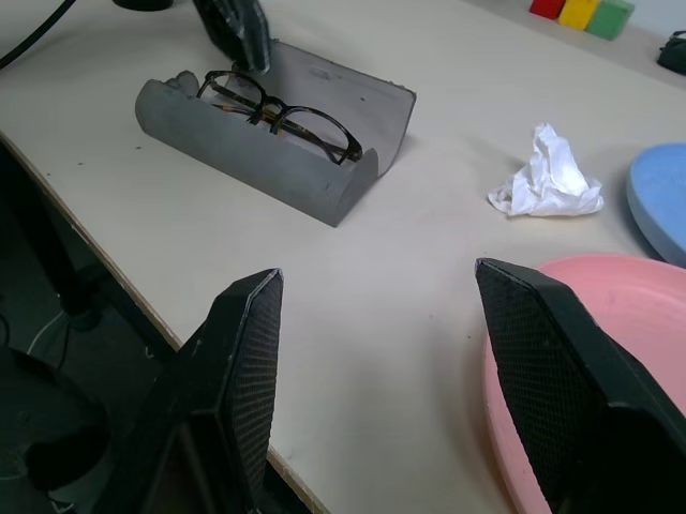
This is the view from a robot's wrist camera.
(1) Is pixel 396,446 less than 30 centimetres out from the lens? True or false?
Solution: true
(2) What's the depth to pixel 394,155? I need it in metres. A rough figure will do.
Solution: 0.30 metres
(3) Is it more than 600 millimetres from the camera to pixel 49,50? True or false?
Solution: false
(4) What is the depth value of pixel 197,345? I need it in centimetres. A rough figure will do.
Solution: 7 centimetres
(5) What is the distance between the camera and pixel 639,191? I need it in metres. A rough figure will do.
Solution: 0.30 metres
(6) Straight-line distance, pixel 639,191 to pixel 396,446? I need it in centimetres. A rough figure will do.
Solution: 27 centimetres
